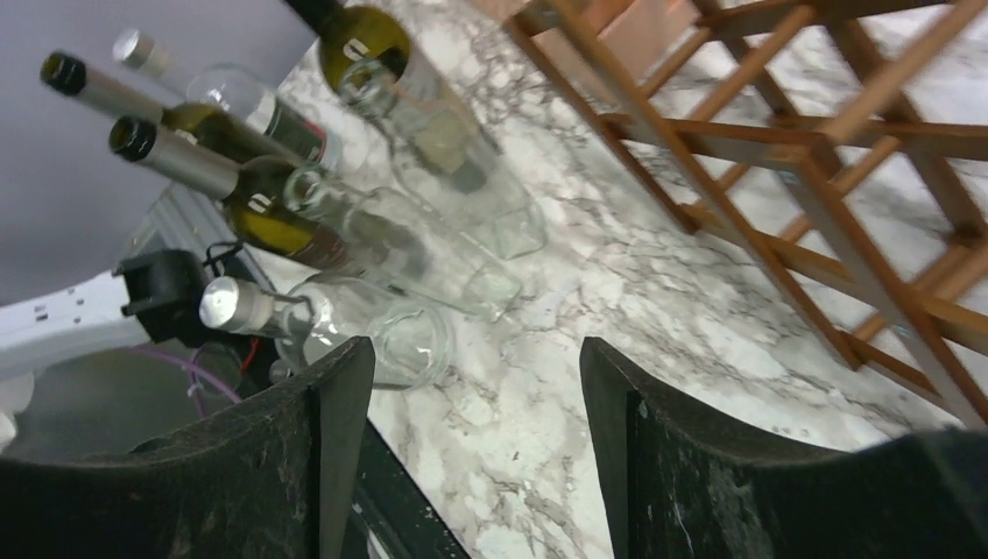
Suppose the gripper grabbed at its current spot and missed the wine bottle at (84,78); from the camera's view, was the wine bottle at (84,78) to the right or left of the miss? Left
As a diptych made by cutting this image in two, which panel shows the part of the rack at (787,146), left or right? Right
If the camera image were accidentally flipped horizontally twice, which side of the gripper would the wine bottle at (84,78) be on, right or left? Left
